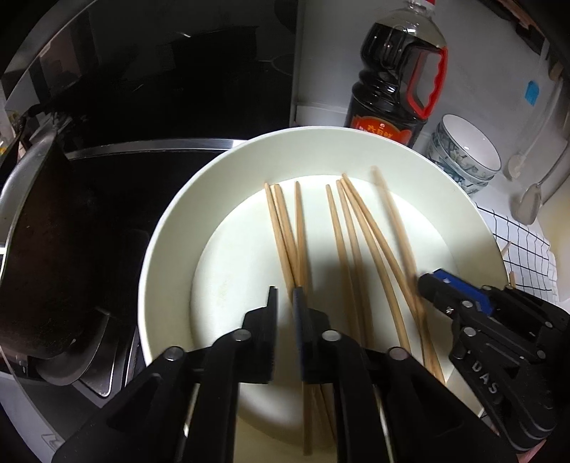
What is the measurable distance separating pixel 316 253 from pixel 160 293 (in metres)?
0.13

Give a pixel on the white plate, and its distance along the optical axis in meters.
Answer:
(167, 228), 0.130 meters

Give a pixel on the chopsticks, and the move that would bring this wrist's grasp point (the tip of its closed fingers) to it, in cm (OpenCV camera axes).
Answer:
(341, 242), offset (5.1, -3.1, 5.9)

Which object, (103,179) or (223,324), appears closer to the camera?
(223,324)

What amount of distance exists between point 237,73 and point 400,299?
0.949ft

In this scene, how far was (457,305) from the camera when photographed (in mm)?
96

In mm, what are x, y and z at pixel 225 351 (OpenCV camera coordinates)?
(-20, 39, 66)

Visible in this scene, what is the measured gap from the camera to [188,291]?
15.9cm

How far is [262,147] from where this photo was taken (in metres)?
0.18

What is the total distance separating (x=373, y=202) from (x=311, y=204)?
0.224ft

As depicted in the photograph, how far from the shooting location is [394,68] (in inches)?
5.75

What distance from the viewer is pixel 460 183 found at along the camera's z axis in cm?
22.4

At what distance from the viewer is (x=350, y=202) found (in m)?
0.21

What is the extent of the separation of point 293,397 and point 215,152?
11.72 inches

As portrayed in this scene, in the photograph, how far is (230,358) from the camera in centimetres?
6.3

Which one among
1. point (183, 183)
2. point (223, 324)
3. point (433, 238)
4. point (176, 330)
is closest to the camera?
point (176, 330)

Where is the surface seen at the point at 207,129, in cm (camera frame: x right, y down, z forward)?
(-11.0, -15.3, 26.9)

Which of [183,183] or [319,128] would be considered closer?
[319,128]

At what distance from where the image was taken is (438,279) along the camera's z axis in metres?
0.12
